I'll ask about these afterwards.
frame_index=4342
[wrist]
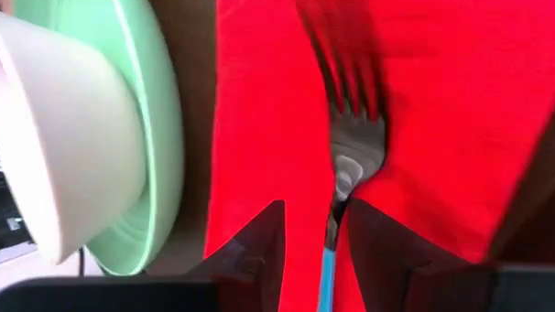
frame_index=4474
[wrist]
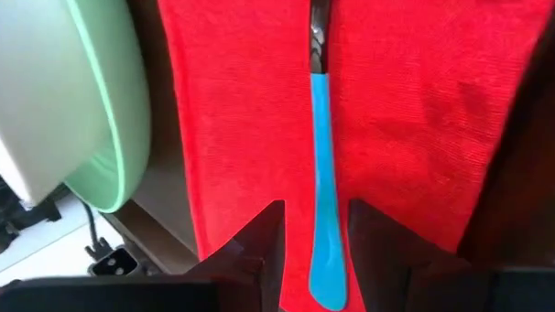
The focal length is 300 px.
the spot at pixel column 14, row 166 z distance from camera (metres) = 0.144
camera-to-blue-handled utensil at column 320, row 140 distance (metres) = 0.102
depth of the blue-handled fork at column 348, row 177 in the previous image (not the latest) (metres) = 0.111
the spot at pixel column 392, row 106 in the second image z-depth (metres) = 0.083
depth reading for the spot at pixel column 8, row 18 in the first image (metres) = 0.173
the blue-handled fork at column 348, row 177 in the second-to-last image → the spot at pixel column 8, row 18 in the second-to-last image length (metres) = 0.209
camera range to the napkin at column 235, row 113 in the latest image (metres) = 0.127
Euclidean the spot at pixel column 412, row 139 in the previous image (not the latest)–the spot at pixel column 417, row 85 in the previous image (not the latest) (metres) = 0.017
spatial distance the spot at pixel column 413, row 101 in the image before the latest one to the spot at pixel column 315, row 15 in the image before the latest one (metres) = 0.049
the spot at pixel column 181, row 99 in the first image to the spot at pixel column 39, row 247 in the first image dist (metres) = 0.169
